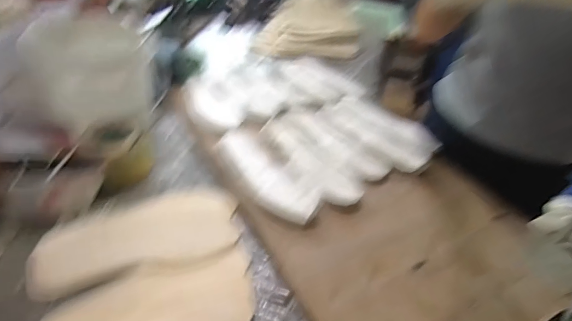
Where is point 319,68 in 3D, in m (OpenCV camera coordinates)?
(0.102, -0.279, 1.048)

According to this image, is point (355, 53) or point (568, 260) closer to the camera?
point (568, 260)

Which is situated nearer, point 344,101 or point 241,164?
point 241,164

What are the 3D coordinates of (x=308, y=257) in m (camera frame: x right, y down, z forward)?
(0.034, 0.145, 0.517)

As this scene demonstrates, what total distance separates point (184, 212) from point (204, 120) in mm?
245

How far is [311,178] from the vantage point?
0.641 meters

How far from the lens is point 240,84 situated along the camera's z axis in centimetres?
90.5

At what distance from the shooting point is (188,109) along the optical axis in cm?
80.3

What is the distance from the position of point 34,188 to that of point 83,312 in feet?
0.716

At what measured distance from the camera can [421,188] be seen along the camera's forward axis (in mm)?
682

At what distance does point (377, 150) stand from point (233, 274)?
0.396 m

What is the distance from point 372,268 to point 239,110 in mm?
458

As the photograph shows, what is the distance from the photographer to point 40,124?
576 millimetres

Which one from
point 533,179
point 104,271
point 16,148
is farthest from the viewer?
point 533,179

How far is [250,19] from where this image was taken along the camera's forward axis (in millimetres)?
1356

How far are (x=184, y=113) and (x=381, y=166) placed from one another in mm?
454

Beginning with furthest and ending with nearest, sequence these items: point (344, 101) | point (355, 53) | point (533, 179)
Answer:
point (355, 53) → point (344, 101) → point (533, 179)

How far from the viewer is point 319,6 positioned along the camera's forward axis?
5.220 feet

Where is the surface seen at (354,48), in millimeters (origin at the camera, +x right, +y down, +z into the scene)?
(228, -373, 1149)

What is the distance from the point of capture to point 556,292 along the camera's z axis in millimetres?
525

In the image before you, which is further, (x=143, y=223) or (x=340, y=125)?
(x=340, y=125)

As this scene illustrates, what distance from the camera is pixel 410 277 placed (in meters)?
0.523

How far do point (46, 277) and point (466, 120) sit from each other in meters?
0.755
